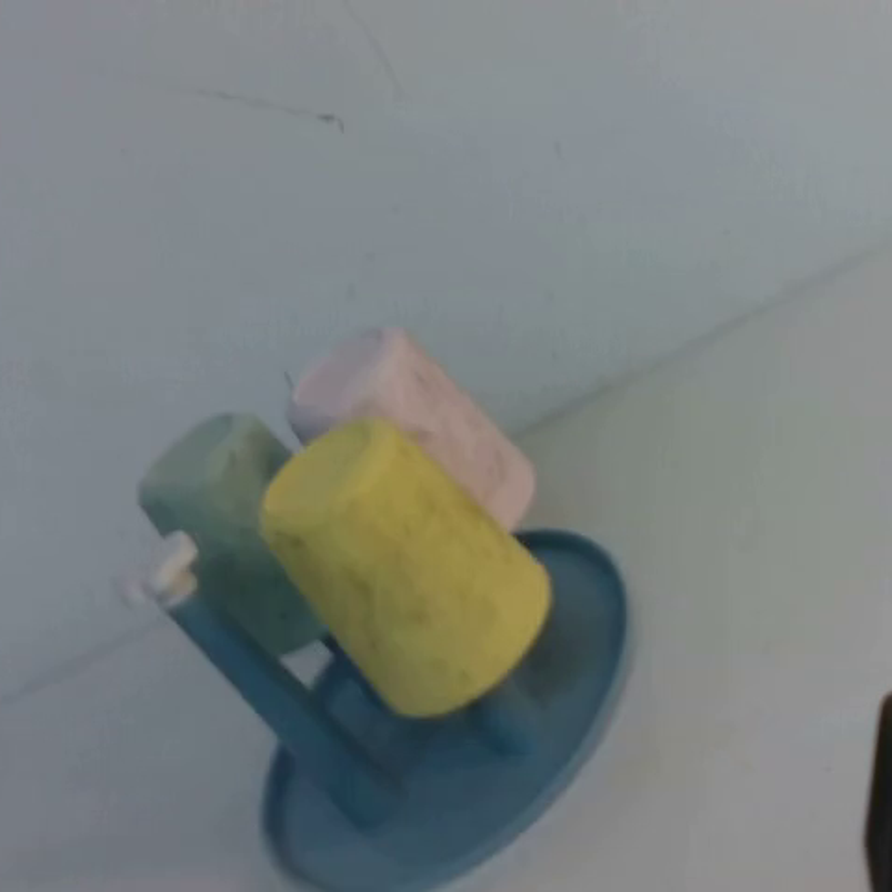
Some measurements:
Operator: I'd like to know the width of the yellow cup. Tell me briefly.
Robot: I'd say 0.064 meters.
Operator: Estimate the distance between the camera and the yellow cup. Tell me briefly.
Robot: Somewhere near 0.363 meters.
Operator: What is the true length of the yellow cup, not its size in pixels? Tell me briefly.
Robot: I'd say 0.102 meters.
